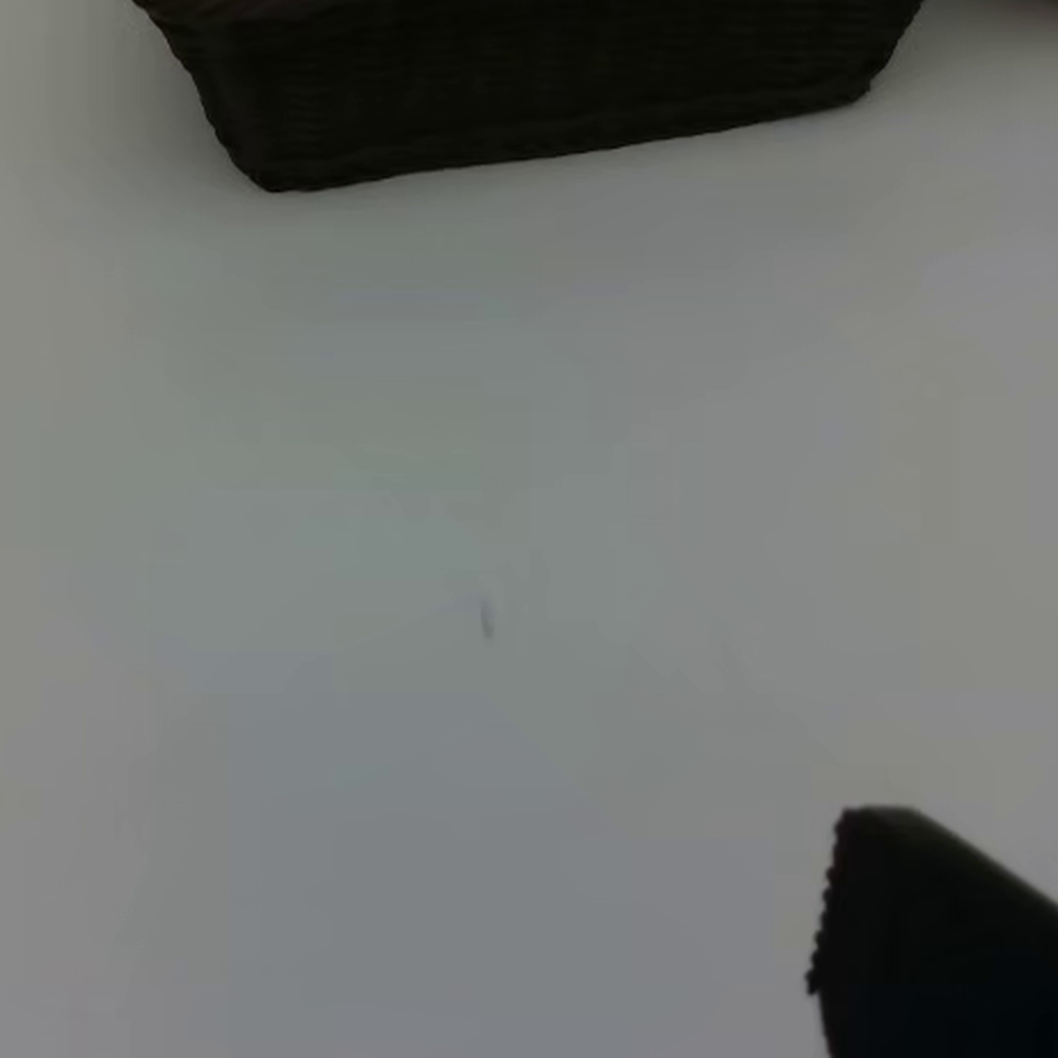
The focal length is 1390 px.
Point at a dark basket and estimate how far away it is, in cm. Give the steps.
Location: (520, 74)
Edge pixels: (191, 75), (878, 75)
Apparent span = 878 - 191 = 687 px
True span ≈ 24.1 cm
Distance from the camera = focal length · true span / apparent span = 1390 · 24.1 / 687 = 48.8 cm
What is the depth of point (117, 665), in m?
0.41
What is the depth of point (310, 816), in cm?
37.8
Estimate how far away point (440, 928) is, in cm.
35.9
